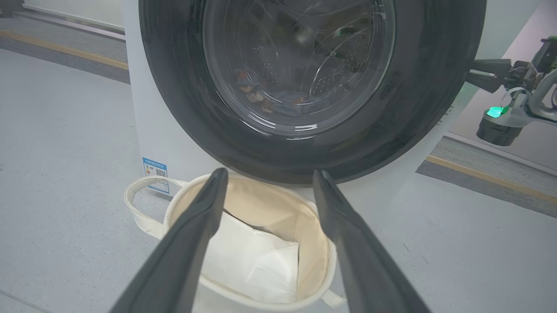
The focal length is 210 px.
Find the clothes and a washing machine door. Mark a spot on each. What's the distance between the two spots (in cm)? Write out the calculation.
Clothes: at (261, 93), depth ≈ 47.1 cm
Washing machine door: at (417, 100), depth ≈ 30.1 cm
Offset in the image plane ≈ 24.4 cm
Depth offset = 47.1 - 30.1 = 17.0 cm
Straight-line distance = √(offset in the image plane² + depth offset²) = √(24.4² + 17.0²) = 29.7 cm
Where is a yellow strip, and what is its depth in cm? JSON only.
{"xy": [487, 178], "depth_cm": 108.2}
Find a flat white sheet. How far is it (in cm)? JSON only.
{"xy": [256, 261], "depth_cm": 46.5}
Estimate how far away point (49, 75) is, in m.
1.07
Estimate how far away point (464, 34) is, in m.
0.24
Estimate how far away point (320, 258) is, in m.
0.39
